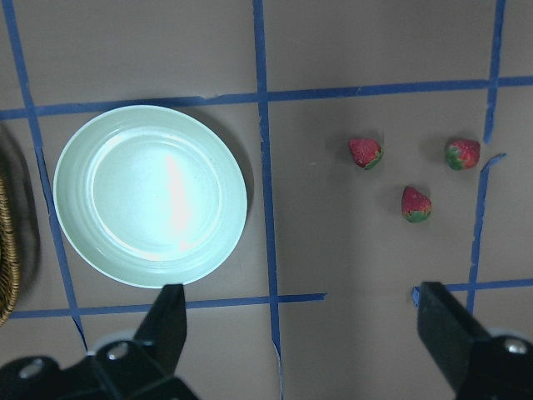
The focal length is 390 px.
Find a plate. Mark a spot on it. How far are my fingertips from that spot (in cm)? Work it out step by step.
Where the fingertips would meet: at (301, 293), depth ≈ 15.9 cm
Plate: at (151, 191), depth ≈ 41.8 cm
Ahead = object depth − fingertip depth = 41.8 − 15.9 = 25.9 cm
Right of the fingertips ≈ -14.3 cm
Down from the fingertips ≈ -4.7 cm
Straight-line distance = √(ahead² + right² + down²) = √(25.9² + (-14.3)² + (-4.7)²) = 30.0 cm
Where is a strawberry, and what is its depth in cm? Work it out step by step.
Position in the image: (367, 152)
Opposite edges: (351, 154), (382, 154)
Apparent span = 382 − 351 = 31 px
Actual span ≈ 3.1 cm
Distance from the camera = focal length × actual span ÷ apparent span = 390 × 3.1 ÷ 31 = 39.0 cm
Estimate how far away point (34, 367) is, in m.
0.091
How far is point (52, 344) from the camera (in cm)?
47.5
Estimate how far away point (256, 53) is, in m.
0.386
